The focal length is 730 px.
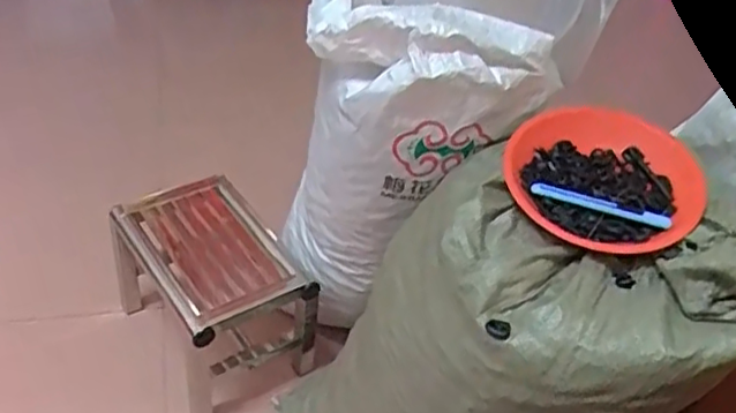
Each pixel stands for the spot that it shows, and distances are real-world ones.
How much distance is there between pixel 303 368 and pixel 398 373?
476mm

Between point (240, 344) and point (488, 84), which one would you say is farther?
point (240, 344)

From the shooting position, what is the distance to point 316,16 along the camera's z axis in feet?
3.192

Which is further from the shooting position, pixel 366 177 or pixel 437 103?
pixel 366 177

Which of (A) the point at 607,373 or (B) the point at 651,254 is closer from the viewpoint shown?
(A) the point at 607,373

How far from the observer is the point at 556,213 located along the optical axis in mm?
730

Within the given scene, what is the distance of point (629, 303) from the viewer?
66.7cm

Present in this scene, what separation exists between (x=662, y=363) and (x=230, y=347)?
0.643m

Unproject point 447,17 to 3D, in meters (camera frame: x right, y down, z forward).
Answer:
(0.085, -0.202, 0.784)

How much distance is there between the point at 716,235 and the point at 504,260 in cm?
19.9

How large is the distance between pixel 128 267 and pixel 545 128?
2.431 ft

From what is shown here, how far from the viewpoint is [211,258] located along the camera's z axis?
4.283 ft

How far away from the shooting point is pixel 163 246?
124.7 cm

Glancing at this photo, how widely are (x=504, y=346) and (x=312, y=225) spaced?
43.8 cm

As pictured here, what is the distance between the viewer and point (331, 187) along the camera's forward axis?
94.9 centimetres

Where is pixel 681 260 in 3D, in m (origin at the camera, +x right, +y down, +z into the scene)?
(0.292, 0.050, 0.682)

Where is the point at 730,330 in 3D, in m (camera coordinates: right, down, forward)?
(0.315, 0.108, 0.634)

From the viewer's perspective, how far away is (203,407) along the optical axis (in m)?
1.083

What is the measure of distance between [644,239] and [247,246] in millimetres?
778

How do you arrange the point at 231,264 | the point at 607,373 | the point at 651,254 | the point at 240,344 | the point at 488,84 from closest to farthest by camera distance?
the point at 607,373, the point at 651,254, the point at 488,84, the point at 240,344, the point at 231,264

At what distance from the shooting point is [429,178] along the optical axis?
861 mm

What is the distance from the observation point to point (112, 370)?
4.489 feet

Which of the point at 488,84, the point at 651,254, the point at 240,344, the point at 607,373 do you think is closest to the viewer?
the point at 607,373
